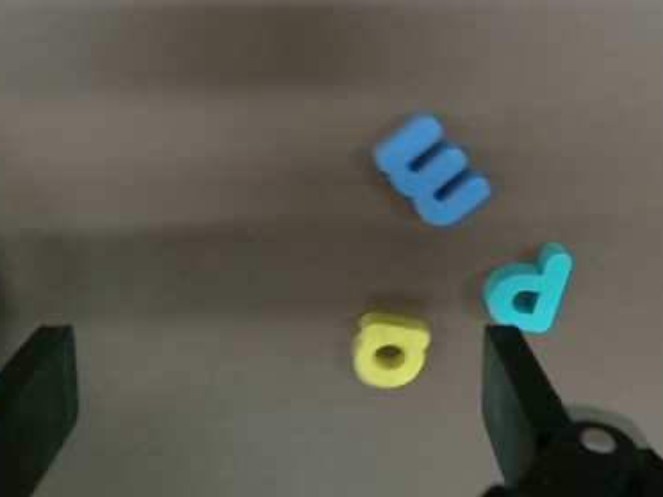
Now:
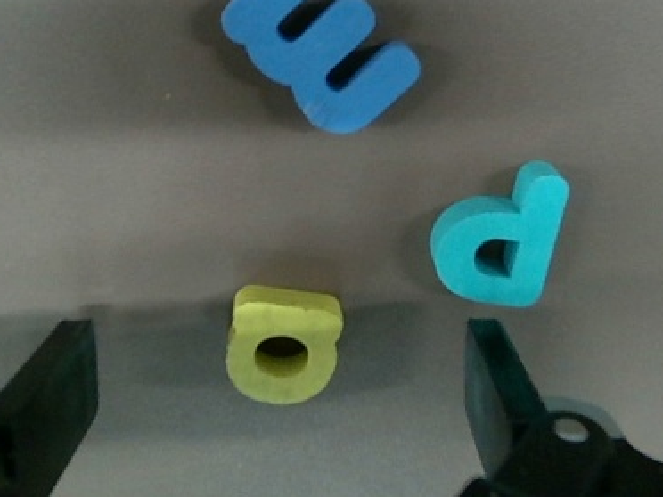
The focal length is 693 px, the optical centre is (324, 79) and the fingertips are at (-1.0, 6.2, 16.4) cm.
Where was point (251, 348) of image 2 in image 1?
[371, 352]
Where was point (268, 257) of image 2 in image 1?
[385, 295]
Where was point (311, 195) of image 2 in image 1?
[415, 259]
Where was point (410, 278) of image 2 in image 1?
[471, 312]
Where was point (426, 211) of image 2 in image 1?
[484, 271]
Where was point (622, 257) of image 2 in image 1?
[602, 304]
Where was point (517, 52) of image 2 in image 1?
[547, 179]
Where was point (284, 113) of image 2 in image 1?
[405, 210]
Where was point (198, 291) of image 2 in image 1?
[339, 314]
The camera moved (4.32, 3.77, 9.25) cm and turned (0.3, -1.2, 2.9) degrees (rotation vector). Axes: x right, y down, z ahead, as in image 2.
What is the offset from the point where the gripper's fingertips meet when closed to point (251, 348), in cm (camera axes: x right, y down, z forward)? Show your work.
Same point in image 1: (371, 352)
Lens distortion: small
Without the rotation = (371, 352) rotated by (-0.3, 1.2, -2.9) degrees = (400, 354)
Disparity in x = 400 − 251 = 149 px
Pixels from centre = 400 − 324 = 76 px
Depth = (focal length × move right − pixels from centre × move ahead) ÷ disparity = (693 × 4.32 − 76 × 9.25) ÷ 149 = (2993.76 − 703) ÷ 149 = 2290.76 ÷ 149 = 15.4 cm
Right of the camera = (x − centre x) × depth ÷ focal length = (251 − 324) × 15.4 ÷ 693 = -1.6 cm
Down from the camera = (y − centre y) × depth ÷ focal length = (348 − 79) × 15.4 ÷ 693 = 6.0 cm
Offset = (right, down, depth) − fingertips = (-1.6, 6.0, 15.4) − (-1.0, 6.2, 16.4) = (-0.6, -0.2, -1.0) cm
Between the fingers? yes
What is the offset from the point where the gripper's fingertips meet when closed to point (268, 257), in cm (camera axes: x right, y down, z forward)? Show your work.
Same point in image 1: (385, 295)
Lens distortion: small
Without the rotation = (385, 295) rotated by (-0.3, 1.2, -2.9) degrees = (411, 296)
Disparity in x = 411 − 268 = 143 px
Pixels from centre = 411 − 324 = 87 px
Depth = (focal length × move right − pixels from centre × move ahead) ÷ disparity = (693 × 4.32 − 87 × 9.25) ÷ 143 = (2993.76 − 804.75) ÷ 143 = 2189.01 ÷ 143 = 15.3 cm
Right of the camera = (x − centre x) × depth ÷ focal length = (268 − 324) × 15.3 ÷ 693 = -1.2 cm
Down from the camera = (y − centre y) × depth ÷ focal length = (257 − 79) × 15.3 ÷ 693 = 3.9 cm
Offset = (right, down, depth) − fingertips = (-1.2, 3.9, 15.3) − (-1.0, 6.2, 16.4) = (-0.2, -2.3, -1.1) cm
Between the fingers? no
